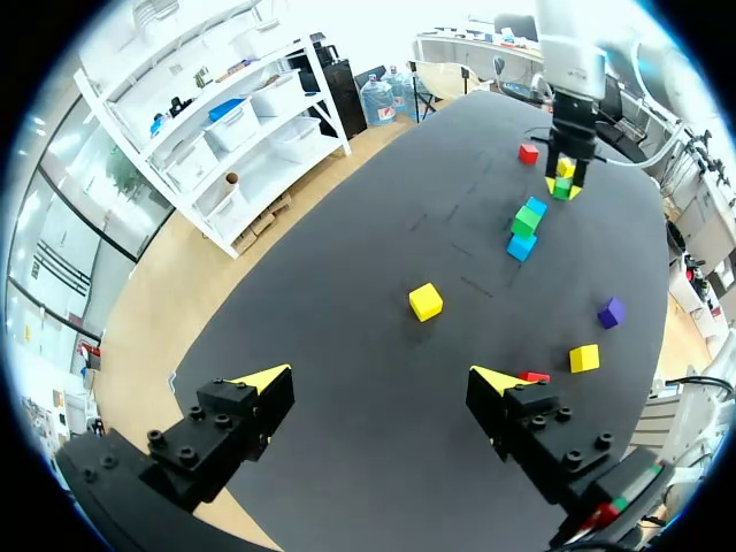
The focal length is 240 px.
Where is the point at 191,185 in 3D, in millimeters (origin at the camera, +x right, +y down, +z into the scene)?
(-1022, -520, 947)

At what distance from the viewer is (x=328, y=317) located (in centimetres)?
32.3

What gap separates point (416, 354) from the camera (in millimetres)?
280

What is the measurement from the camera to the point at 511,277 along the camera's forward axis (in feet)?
0.973

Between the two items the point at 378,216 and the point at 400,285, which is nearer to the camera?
the point at 400,285

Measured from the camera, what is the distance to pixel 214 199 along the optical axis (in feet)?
3.925

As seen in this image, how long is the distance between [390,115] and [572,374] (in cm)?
219.6

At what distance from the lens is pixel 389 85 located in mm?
1525

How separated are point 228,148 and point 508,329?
4.881 ft

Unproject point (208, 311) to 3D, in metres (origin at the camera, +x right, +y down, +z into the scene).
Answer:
(-1.140, 0.200, 1.320)

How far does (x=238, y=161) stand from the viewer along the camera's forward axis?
150.5cm

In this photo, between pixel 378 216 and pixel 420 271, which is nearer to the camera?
pixel 420 271

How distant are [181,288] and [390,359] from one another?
6.586ft

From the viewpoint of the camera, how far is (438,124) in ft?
1.584

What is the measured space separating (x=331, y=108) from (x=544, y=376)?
5.732ft

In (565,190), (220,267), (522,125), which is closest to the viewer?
(565,190)

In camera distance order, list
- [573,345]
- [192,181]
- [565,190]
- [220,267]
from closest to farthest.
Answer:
[573,345]
[565,190]
[192,181]
[220,267]

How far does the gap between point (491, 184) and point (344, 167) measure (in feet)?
4.818

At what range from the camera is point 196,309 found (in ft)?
4.423

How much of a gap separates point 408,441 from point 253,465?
0.233 metres

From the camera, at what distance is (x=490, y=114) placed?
1.587ft

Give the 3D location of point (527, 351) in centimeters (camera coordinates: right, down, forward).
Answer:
(18.4, 8.7, 25.2)

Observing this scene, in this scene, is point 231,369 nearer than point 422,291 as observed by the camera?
No
